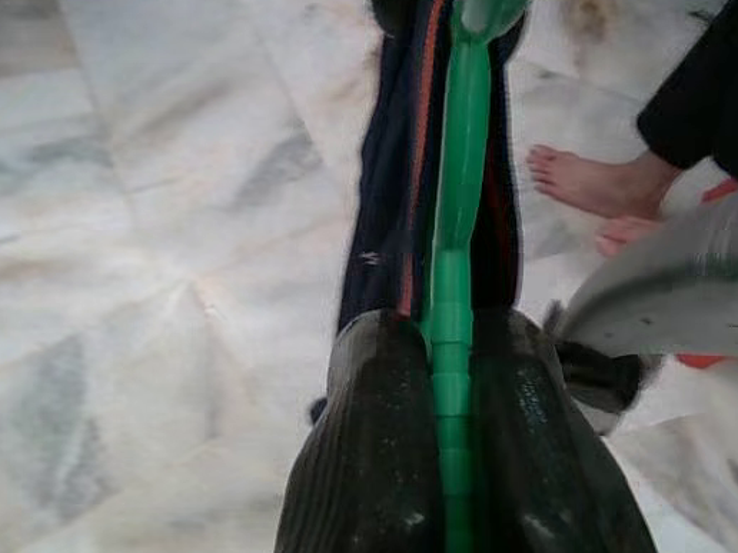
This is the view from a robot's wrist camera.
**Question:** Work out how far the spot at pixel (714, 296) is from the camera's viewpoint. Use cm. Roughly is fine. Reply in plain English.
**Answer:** The range from the camera to the spot at pixel (714, 296) is 31 cm.

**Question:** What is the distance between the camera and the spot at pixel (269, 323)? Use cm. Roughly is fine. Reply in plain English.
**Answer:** From where the picture was taken, the spot at pixel (269, 323) is about 86 cm away.

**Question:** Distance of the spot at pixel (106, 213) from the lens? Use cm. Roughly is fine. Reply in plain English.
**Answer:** Seen from the camera, the spot at pixel (106, 213) lies at a depth of 93 cm.

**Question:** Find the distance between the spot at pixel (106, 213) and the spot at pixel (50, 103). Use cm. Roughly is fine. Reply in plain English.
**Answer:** The 3D distance between the spot at pixel (106, 213) and the spot at pixel (50, 103) comes to 25 cm.

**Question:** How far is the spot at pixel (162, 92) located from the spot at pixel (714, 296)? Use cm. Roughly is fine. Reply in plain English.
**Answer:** The estimated distance from the spot at pixel (714, 296) to the spot at pixel (162, 92) is 96 cm.

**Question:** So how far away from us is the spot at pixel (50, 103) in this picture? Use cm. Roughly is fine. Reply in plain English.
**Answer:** The spot at pixel (50, 103) is at a depth of 101 cm.

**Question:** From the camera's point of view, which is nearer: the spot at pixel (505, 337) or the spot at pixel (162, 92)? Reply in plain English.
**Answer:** The spot at pixel (505, 337) and the spot at pixel (162, 92) differ in depth, and the closer of them is the spot at pixel (505, 337).

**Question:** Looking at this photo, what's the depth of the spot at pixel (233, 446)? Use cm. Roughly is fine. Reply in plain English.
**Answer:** The range from the camera to the spot at pixel (233, 446) is 78 cm.

